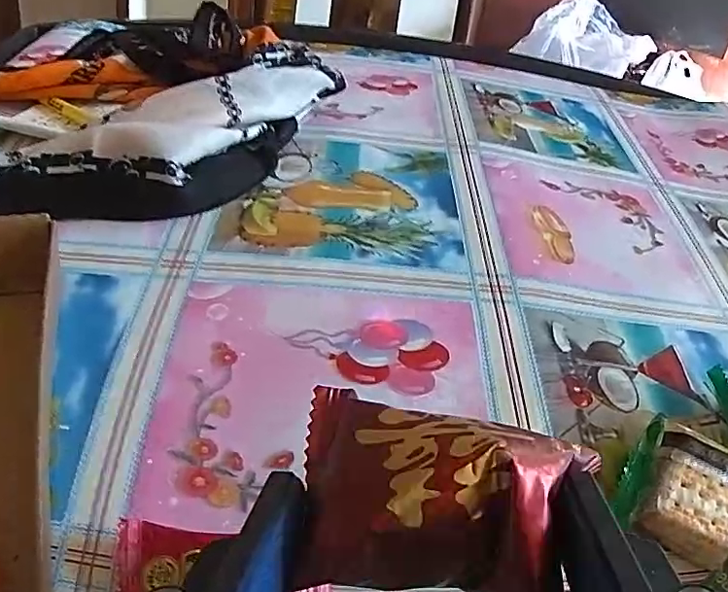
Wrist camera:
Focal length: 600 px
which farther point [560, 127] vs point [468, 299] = point [560, 127]
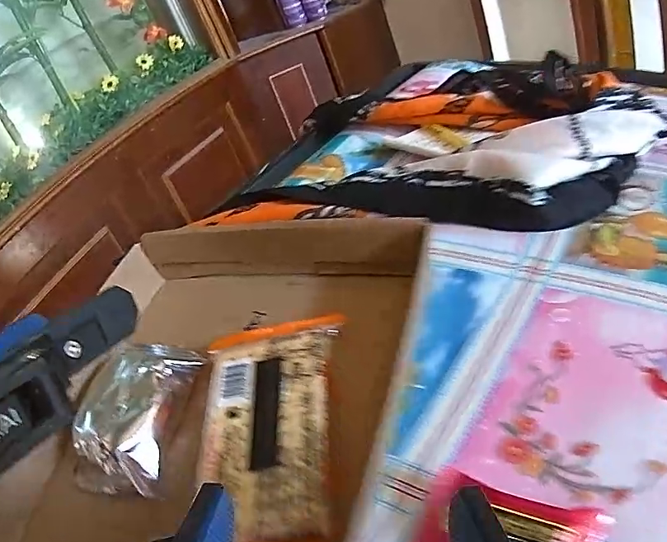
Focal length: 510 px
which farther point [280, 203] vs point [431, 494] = point [280, 203]
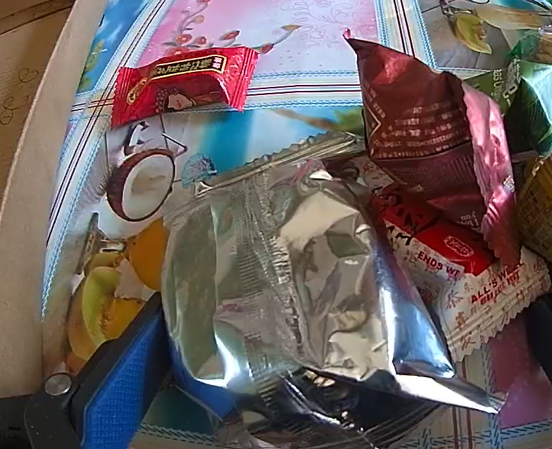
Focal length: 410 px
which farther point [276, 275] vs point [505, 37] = point [505, 37]
